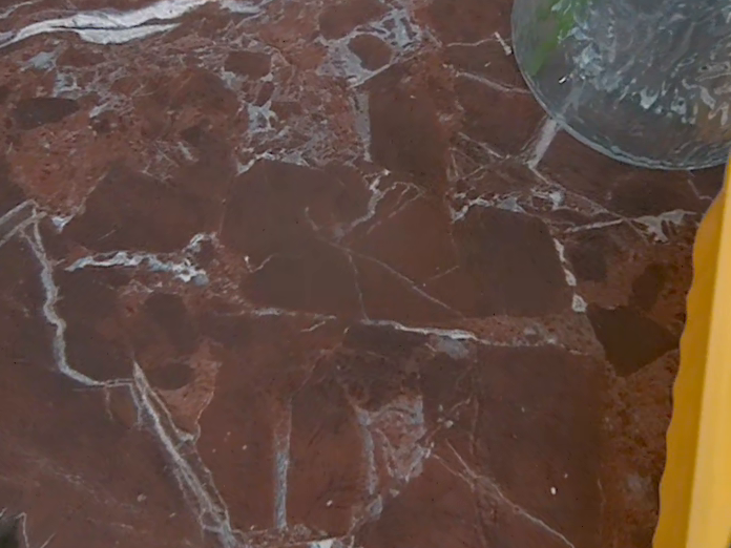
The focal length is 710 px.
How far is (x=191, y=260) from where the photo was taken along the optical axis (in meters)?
0.28

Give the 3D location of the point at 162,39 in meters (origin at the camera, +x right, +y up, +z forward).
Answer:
(-0.092, 0.101, 0.310)

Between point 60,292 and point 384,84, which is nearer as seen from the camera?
point 60,292

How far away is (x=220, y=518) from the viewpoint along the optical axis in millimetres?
252

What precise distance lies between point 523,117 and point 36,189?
8.06 inches

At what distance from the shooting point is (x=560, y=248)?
276mm

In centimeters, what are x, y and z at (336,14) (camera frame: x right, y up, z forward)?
(-1.3, 11.2, 31.1)

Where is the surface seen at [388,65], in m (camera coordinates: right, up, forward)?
(0.010, 0.087, 0.302)

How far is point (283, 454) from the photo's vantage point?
0.842 ft

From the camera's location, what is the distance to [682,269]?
272 mm

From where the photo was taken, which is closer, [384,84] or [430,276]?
[430,276]

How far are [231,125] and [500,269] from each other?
0.12 meters

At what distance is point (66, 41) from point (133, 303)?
125 millimetres

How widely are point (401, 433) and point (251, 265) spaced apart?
8.1 centimetres

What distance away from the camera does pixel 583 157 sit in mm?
287

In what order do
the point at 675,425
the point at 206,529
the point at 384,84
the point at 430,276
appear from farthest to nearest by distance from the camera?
the point at 384,84 > the point at 430,276 > the point at 206,529 > the point at 675,425

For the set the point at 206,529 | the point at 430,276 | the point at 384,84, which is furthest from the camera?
the point at 384,84

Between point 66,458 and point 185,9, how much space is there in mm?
183

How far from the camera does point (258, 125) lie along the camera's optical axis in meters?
0.30

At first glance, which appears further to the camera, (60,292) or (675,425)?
(60,292)

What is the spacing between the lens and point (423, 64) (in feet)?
0.99

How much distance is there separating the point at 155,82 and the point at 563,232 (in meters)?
0.18

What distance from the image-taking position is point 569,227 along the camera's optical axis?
0.28m
